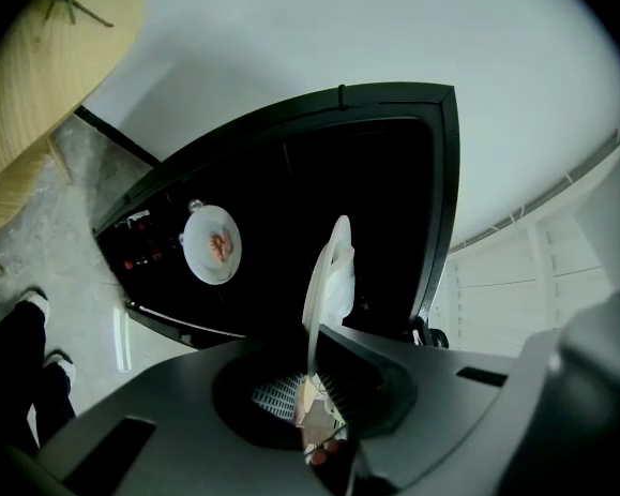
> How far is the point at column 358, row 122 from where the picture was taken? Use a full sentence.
Relative to the camera, the point at column 358, row 122 sits at a depth of 12.0 centimeters.
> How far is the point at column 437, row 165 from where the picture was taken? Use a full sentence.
Relative to the camera, the point at column 437, row 165 sits at a depth of 12.4 centimeters.
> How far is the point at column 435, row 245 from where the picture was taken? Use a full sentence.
Relative to the camera, the point at column 435, row 245 sits at a depth of 16.4 centimeters.
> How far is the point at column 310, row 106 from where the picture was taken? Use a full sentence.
Relative to the camera, the point at column 310, row 106 sits at a depth of 11.8 centimeters.
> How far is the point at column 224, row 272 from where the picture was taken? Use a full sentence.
Relative to the camera, the point at column 224, row 272 sits at a depth of 30.3 centimeters.
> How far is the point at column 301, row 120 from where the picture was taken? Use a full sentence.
Relative to the camera, the point at column 301, row 120 sits at a depth of 12.5 centimeters.
